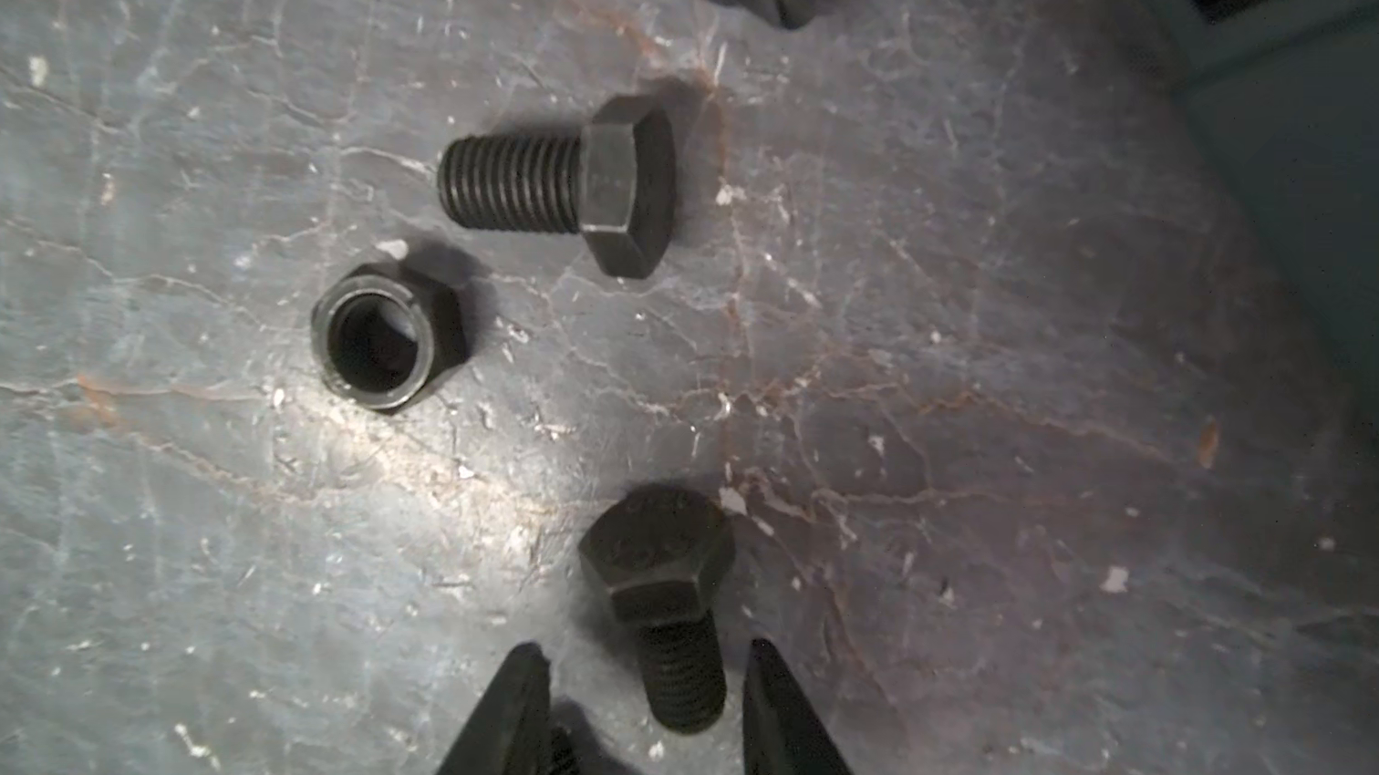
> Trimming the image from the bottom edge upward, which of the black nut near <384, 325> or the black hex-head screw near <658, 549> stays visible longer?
The black nut.
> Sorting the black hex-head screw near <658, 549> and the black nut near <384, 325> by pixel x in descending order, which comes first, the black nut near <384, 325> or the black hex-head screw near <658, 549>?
The black hex-head screw.
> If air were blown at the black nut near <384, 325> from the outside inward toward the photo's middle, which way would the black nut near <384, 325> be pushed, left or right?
Right.
